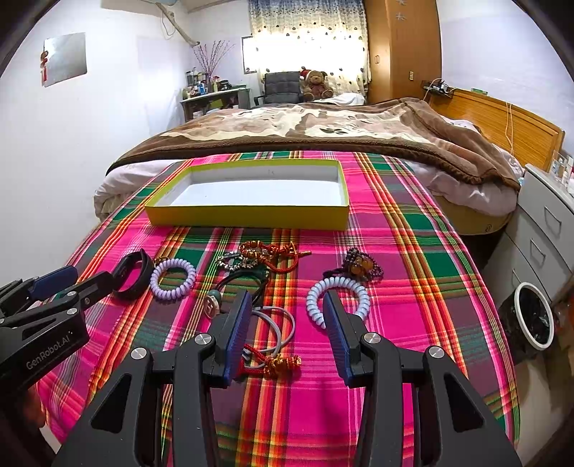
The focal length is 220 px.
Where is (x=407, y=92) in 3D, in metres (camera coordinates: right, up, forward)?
(1.108, 1.342, 1.433)

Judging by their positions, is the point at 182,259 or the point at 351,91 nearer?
the point at 182,259

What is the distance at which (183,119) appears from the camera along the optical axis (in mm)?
2112

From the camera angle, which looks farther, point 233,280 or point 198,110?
point 198,110

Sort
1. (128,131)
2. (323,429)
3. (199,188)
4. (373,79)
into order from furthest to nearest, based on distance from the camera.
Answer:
(373,79), (128,131), (199,188), (323,429)

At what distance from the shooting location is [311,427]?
103mm

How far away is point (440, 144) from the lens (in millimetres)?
759

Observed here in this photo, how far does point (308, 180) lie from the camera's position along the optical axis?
35.8 centimetres

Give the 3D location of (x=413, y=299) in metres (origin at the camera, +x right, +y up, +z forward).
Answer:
(0.118, -0.053, 0.174)

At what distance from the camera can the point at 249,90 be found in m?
2.216

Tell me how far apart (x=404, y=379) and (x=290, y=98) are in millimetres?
2604

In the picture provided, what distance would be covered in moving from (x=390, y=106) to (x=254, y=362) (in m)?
2.049

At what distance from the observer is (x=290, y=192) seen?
0.328m

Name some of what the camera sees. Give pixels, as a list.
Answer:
- bin [531,316]

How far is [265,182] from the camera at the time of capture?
0.362 meters

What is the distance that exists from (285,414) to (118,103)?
2046 mm

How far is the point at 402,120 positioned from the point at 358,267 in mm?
1537

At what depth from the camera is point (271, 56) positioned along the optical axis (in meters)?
1.990
